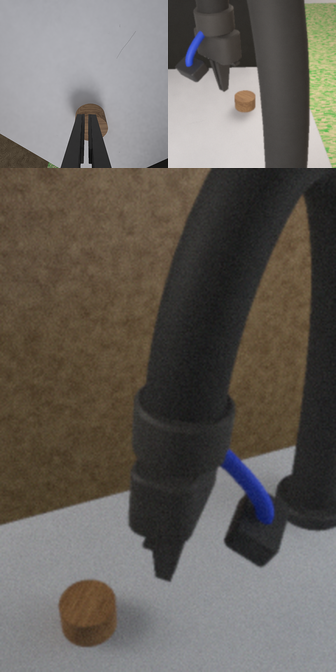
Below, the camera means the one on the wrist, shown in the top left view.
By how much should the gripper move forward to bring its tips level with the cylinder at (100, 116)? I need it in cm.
approx. 7.0cm

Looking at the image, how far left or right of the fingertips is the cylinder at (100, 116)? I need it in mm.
right by 22mm

